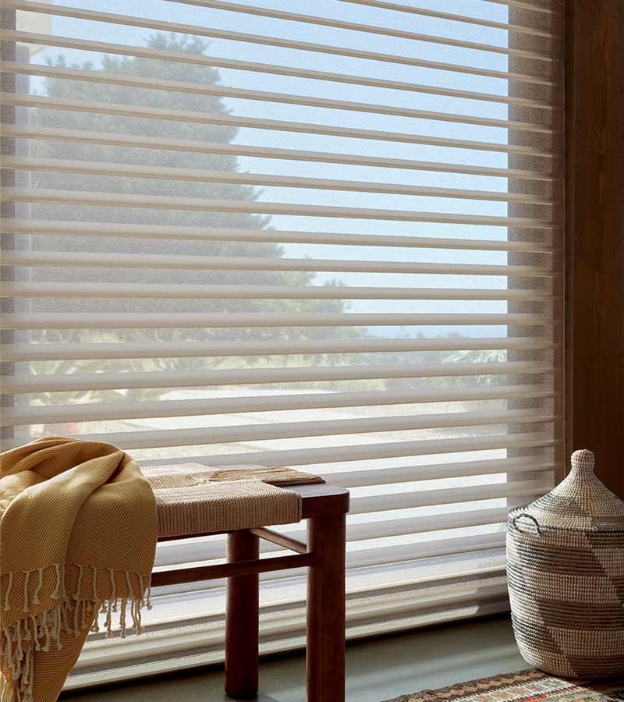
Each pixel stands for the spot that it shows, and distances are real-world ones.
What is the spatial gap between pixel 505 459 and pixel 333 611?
1.14m

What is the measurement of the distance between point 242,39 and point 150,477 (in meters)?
1.17

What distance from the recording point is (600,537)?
2.10 m

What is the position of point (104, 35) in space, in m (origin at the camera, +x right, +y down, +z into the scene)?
(-0.50, -0.76, 2.10)

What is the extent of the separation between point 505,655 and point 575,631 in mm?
298

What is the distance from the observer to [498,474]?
2.70m

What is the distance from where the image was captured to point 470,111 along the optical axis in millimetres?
2615

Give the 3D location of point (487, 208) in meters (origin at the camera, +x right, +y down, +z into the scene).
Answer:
(0.53, -0.43, 2.64)

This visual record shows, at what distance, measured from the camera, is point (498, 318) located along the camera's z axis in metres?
2.63

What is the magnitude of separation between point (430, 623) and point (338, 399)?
74 centimetres

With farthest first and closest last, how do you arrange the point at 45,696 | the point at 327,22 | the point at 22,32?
1. the point at 327,22
2. the point at 22,32
3. the point at 45,696

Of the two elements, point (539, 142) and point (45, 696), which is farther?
point (539, 142)

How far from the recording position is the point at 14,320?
1.99m

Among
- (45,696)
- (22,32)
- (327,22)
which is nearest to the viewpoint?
(45,696)

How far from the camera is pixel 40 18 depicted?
2035 mm

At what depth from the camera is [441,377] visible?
257 cm

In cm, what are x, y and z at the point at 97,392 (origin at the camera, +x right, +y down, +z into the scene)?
(-52, 10, 211)

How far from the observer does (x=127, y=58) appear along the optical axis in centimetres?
212

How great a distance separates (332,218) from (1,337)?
924 millimetres

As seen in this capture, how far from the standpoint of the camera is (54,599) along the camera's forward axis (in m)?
1.36

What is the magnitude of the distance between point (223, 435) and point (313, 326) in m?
0.38

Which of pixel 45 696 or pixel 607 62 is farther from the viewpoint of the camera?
pixel 607 62

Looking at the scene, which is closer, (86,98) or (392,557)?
(86,98)
